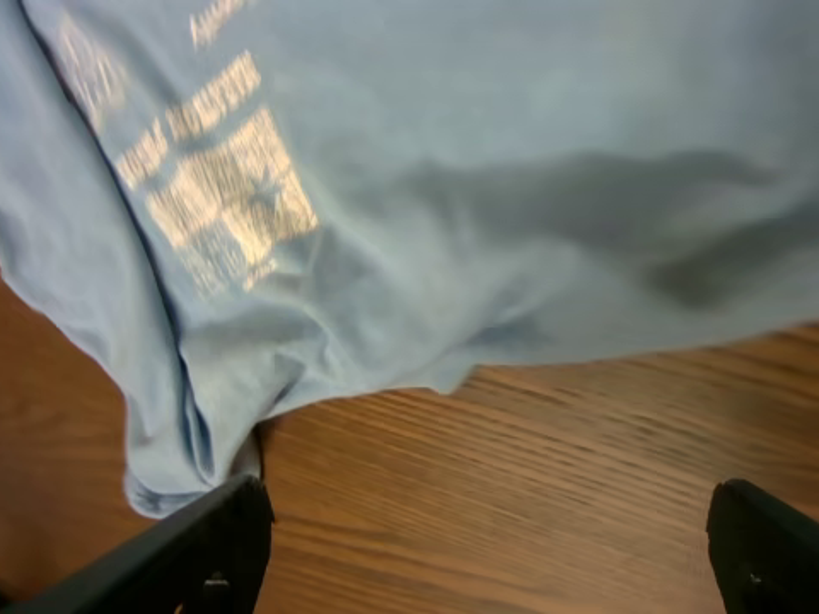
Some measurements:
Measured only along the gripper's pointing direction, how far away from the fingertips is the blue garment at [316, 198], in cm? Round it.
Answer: 14 cm
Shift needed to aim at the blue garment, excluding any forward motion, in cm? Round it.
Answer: 7 cm left and 2 cm up
